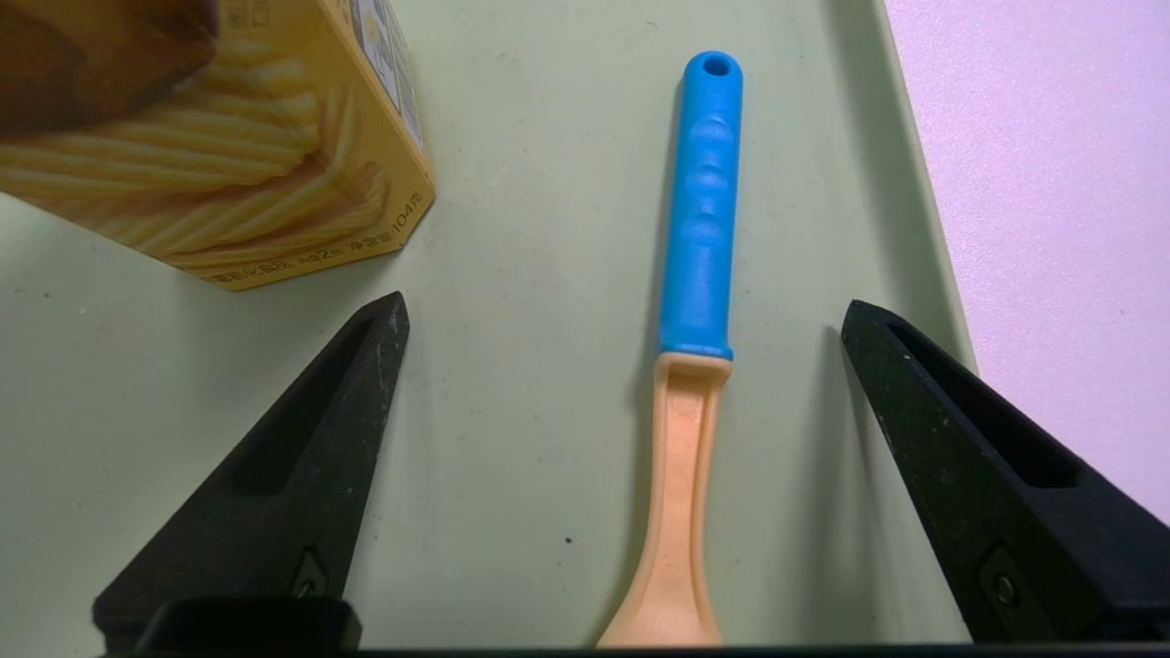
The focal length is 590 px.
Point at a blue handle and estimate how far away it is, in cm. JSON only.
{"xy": [696, 284], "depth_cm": 11.8}
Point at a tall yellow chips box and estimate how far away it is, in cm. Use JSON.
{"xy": [213, 133], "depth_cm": 7.8}
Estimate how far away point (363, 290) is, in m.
0.133
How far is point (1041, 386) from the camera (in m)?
0.131
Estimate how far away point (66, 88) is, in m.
0.064
